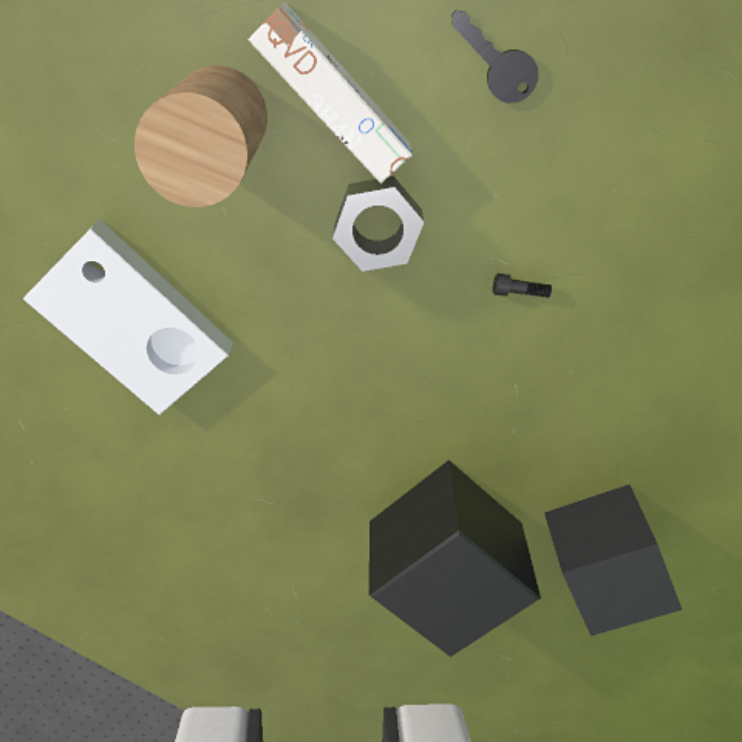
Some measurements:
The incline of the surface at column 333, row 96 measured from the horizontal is 0 deg.
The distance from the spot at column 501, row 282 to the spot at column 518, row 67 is 0.085m.
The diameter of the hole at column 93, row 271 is 0.010m.
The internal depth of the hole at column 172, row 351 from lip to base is 0.009m.
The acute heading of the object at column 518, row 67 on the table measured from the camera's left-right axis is 53 deg.
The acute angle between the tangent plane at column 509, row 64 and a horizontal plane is 0 deg.
